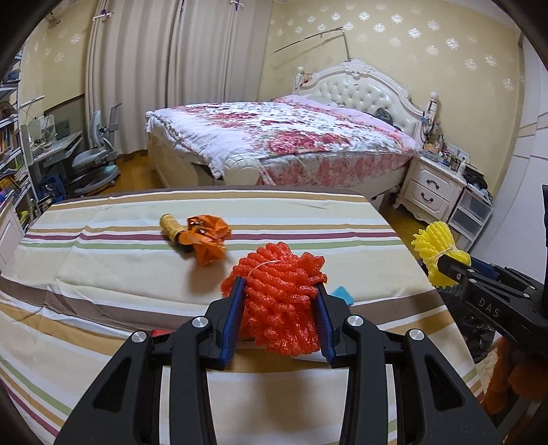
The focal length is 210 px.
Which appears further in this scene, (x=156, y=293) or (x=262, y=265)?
(x=156, y=293)

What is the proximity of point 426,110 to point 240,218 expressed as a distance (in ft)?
6.953

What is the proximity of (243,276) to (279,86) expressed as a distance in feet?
11.187

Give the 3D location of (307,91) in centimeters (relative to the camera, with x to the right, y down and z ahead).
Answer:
(39.9, -184.0, 233.2)

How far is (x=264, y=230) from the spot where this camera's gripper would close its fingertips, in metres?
0.171

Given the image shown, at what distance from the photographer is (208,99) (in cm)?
231.4

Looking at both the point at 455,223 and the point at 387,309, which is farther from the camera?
the point at 455,223

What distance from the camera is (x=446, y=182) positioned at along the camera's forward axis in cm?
125.4

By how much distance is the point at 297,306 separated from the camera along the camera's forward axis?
0.099 meters

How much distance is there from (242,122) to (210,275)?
33.57 inches

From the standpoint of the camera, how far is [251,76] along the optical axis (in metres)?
2.479

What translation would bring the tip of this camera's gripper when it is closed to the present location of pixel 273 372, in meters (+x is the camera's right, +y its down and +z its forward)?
(-0.002, 0.086, 0.018)

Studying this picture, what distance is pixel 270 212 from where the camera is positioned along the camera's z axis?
0.332m

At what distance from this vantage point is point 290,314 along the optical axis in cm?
9.7

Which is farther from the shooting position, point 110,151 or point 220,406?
point 110,151

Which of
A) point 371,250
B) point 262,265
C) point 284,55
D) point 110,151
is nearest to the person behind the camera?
point 262,265

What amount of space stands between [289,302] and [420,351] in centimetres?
6.5

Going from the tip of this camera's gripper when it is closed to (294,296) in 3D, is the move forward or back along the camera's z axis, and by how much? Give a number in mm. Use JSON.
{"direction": "back", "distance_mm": 30}

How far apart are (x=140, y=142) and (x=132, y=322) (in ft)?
9.085

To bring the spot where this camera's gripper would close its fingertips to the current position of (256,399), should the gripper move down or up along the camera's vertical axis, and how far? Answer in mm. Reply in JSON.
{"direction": "down", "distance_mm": 102}

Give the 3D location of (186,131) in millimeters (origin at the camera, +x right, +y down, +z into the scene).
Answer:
(-362, -395, 719)

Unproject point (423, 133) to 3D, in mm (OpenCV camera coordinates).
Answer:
(1404, -927, 1488)

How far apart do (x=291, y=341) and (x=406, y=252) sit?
27.5 centimetres

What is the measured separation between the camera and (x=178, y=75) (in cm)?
181.8

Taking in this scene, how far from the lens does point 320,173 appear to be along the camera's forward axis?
764mm

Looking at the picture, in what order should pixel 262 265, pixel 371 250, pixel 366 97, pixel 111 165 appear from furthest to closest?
pixel 366 97, pixel 111 165, pixel 371 250, pixel 262 265

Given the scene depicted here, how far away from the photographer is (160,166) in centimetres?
151.2
